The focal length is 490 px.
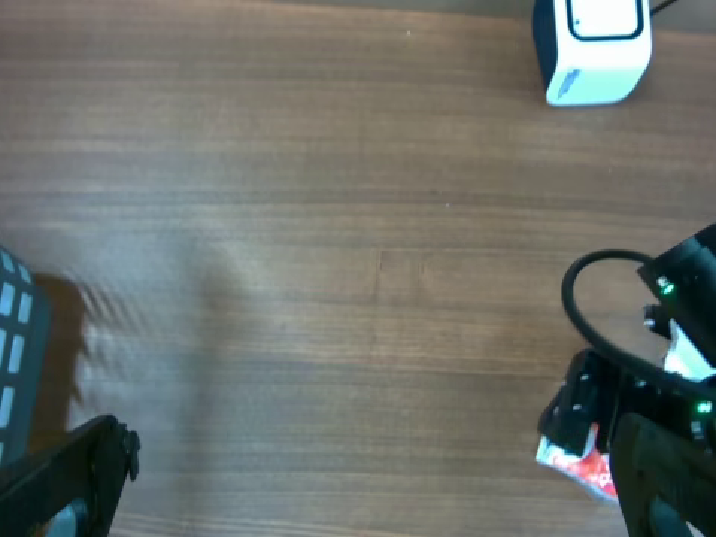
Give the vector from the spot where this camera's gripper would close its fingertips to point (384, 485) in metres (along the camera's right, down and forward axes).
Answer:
(0.018, 0.131, 0.270)

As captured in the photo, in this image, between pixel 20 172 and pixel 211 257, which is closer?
pixel 211 257

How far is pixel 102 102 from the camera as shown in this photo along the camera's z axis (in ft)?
1.580

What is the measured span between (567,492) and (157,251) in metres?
0.390

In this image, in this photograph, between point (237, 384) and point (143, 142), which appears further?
point (143, 142)

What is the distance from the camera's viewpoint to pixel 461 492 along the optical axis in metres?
0.363

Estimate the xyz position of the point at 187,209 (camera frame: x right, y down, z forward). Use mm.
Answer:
(-155, -54, 442)

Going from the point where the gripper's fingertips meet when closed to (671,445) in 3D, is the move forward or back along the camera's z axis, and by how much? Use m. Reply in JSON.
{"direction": "back", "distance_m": 0.020}

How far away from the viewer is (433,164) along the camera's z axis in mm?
458

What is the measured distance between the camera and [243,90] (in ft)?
1.596

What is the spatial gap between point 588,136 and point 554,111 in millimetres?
42

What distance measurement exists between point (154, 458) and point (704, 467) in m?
0.385

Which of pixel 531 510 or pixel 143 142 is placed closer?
pixel 531 510

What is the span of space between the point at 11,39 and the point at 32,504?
23.72 inches

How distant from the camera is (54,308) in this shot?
411 mm

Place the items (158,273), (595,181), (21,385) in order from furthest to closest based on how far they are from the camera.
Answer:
(595,181)
(158,273)
(21,385)

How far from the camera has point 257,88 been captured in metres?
0.487

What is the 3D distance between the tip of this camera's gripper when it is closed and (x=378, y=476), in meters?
0.299

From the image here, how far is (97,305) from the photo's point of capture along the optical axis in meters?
0.412

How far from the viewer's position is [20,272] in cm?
35.5

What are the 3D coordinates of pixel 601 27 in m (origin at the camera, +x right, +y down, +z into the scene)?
(0.221, -0.218, 0.429)

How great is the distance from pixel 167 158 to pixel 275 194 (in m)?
0.110

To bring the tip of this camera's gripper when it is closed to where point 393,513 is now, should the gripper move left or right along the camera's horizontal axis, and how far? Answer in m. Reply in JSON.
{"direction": "right", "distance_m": 0.025}

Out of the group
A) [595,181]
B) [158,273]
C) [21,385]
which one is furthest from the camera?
[595,181]

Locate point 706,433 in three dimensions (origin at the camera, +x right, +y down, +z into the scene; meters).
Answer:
(0.175, 0.083, 0.236)

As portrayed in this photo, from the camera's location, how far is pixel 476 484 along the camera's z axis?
365 mm

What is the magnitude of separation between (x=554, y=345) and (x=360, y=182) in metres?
0.223
